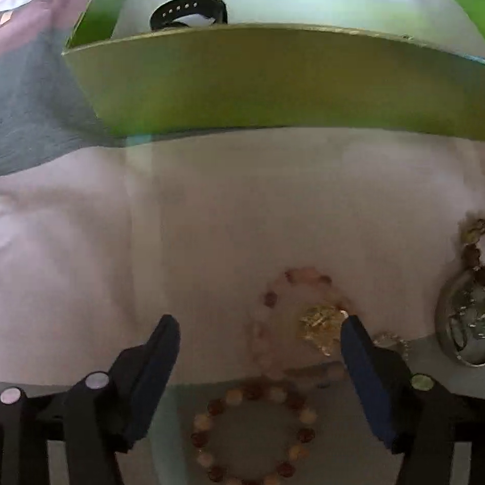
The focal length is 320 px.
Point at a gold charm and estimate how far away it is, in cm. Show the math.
Position in the image: (319, 326)
Opposite edges: (314, 346), (327, 305)
Span in the image = sqrt((327 - 314)**2 + (346 - 305)**2) = 43 px
Actual span ~ 2.0 cm
Distance = focal length * actual span / span in the image = 320 * 2.0 / 43 = 14.9 cm
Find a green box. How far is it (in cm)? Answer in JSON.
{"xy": [171, 80], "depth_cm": 12.5}
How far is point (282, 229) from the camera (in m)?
0.152
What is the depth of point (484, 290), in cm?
13.7
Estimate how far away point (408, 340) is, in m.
0.140
